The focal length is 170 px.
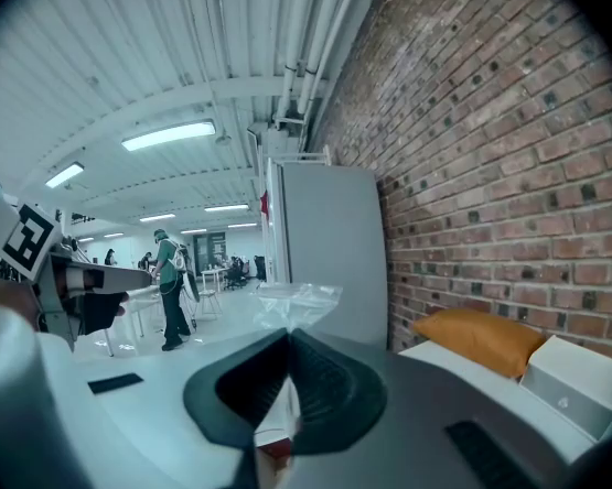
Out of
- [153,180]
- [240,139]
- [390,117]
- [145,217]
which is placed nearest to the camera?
[390,117]

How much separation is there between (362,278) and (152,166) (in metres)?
3.77

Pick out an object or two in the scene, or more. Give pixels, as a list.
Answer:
- clear plastic bag [296,301]

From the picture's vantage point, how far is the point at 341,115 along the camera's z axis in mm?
1181

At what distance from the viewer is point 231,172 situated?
119.16 inches

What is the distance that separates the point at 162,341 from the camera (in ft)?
5.32

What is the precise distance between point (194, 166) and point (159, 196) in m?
1.49

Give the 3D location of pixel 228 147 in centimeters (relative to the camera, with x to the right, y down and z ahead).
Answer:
(-125.3, -162.9, 233.5)

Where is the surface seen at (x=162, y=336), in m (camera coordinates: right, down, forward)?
(-2.123, 1.391, 1.763)

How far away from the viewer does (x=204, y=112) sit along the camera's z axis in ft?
5.01

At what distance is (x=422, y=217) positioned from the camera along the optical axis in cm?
63.2

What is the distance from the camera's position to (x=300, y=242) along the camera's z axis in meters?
0.69

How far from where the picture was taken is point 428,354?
389mm

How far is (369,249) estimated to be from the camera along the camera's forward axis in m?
0.78

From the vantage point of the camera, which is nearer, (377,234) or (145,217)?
(377,234)

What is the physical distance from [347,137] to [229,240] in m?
3.58

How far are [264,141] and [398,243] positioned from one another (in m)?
2.11
